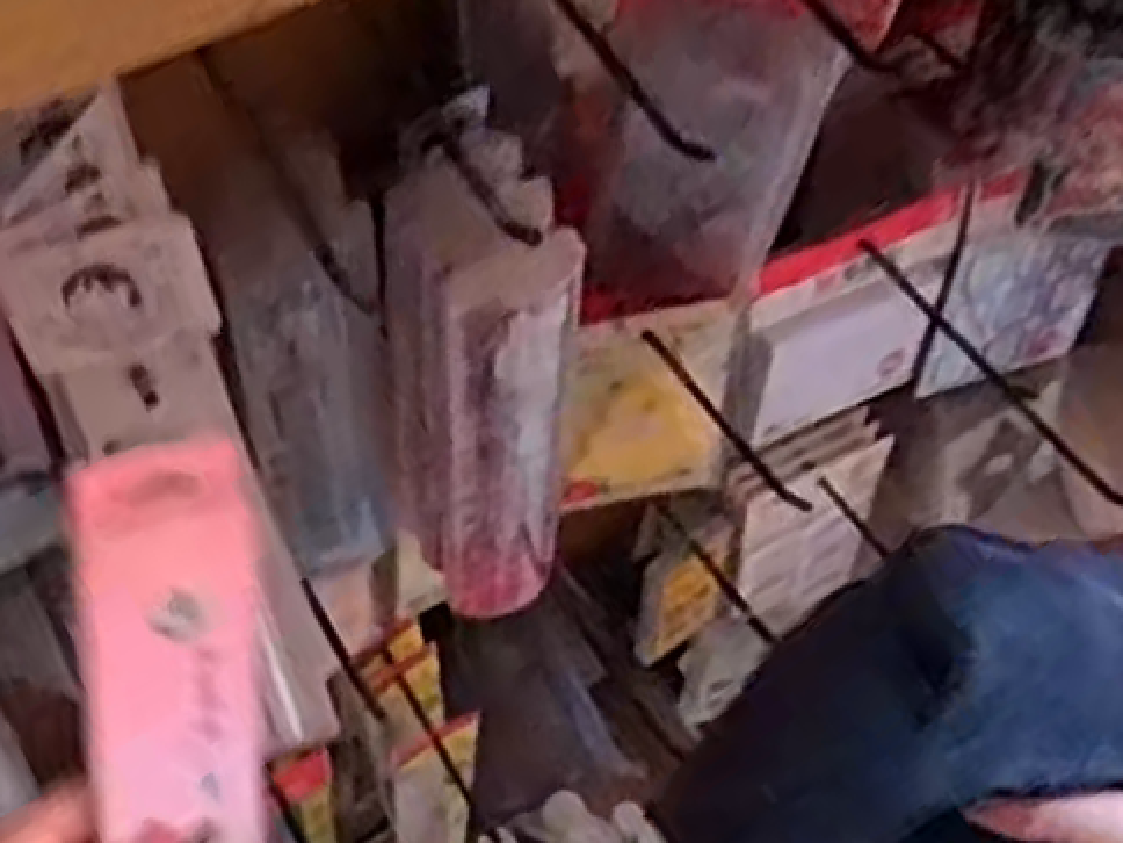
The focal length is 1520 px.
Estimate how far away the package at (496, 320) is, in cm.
53.3
